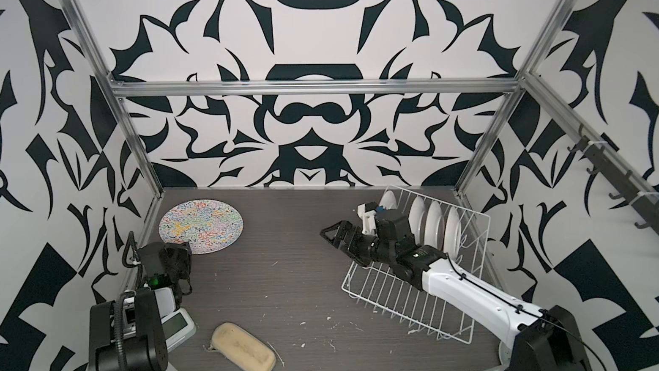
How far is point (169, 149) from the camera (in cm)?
115.0
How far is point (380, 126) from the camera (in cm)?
109.4
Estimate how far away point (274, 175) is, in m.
1.25
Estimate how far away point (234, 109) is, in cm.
104.1
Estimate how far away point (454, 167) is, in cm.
120.9
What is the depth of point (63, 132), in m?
0.79
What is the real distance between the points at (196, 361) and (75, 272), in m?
0.39
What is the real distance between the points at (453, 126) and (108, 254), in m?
1.19
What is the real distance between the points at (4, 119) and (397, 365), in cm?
102.7
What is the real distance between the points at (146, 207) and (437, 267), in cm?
109.5
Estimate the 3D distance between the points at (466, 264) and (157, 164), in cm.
111.4
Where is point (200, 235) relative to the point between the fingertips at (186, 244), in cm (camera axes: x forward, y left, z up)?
3.6, -3.1, 2.4
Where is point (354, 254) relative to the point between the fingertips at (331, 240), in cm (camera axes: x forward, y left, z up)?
-9.2, -4.3, -2.7
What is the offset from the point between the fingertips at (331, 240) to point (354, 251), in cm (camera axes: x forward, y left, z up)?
-9.5, -4.2, -2.1
